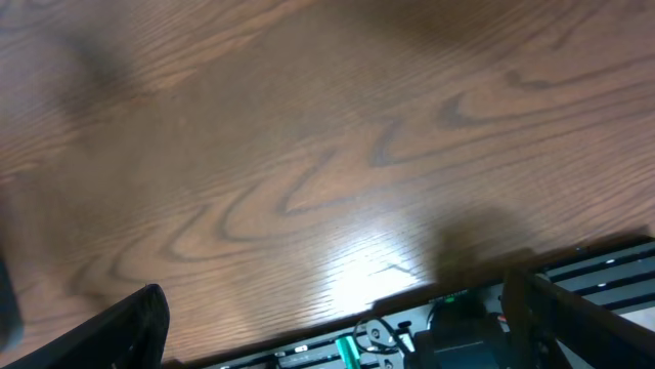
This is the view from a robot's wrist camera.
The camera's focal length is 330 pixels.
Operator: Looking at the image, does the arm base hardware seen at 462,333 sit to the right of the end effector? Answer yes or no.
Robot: yes
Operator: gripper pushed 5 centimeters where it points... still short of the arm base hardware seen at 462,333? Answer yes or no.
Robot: yes
